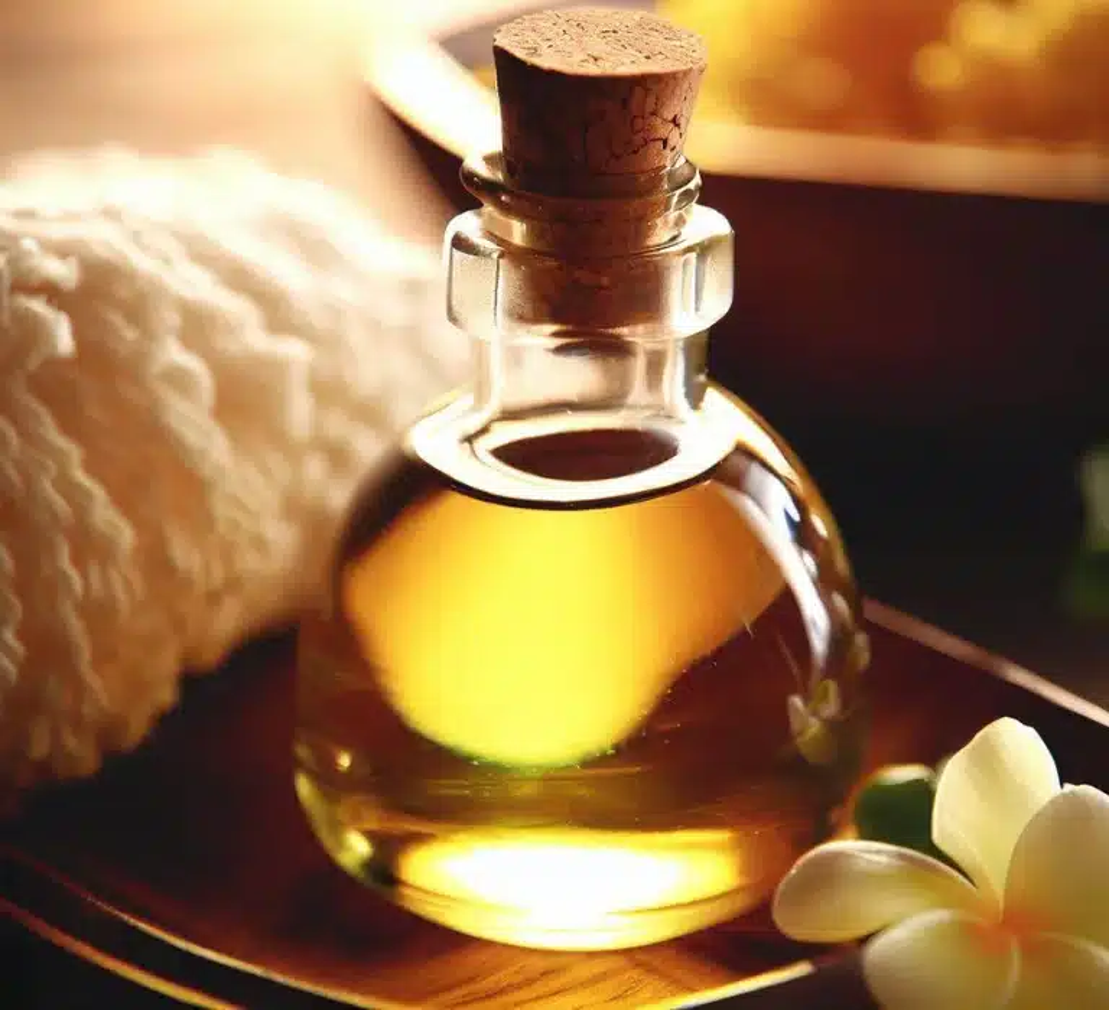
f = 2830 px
Input: How wide should I open the fingers to get around the glass bottle @ (585, 559)? A rough figure will do.
Output: 6 centimeters
Input: Estimate the bottle neck @ (588, 297)'s real width, not how big it looks in the image. A rough figure will do.
Output: 3 centimeters
Input: How far does the glass bottle @ (585, 559) extend at its longest? A rough figure will do.
Output: 12 centimeters
